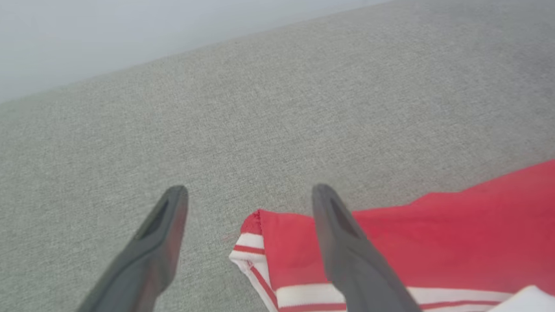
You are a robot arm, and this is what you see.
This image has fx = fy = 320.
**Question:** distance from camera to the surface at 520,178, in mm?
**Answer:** Depth: 219 millimetres.

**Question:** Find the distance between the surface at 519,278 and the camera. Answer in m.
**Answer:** The depth is 0.181 metres.

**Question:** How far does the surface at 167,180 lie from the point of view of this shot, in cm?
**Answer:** About 24.8 centimetres from the camera.

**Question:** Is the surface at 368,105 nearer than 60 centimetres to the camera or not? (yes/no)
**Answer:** yes

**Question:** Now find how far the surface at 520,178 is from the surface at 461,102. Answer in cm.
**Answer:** Estimated: 9.6 centimetres.

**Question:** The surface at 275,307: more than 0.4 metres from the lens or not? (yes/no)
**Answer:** no

